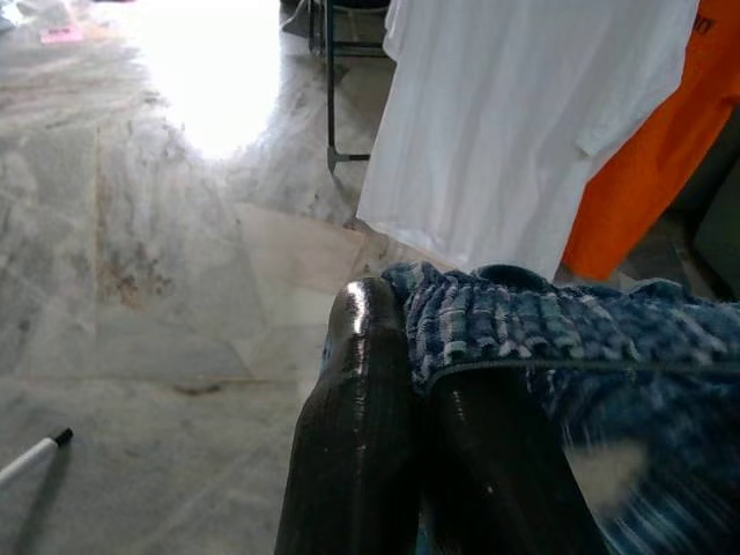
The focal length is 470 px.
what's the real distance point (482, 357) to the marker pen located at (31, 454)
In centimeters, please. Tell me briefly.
Somewhere around 87.1 centimetres.
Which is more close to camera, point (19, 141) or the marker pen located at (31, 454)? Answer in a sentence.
The marker pen located at (31, 454) is closer.
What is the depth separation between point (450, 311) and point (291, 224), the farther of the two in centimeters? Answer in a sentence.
It's 105.8 centimetres deeper.
